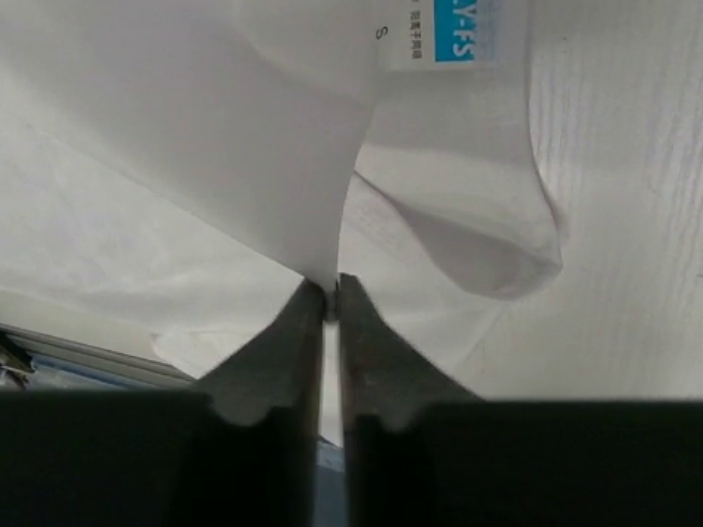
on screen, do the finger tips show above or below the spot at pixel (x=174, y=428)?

Above

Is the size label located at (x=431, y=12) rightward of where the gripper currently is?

Yep

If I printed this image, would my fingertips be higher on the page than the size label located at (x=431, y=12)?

Nope

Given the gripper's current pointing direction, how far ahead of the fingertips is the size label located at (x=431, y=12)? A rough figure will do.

Around 5 cm

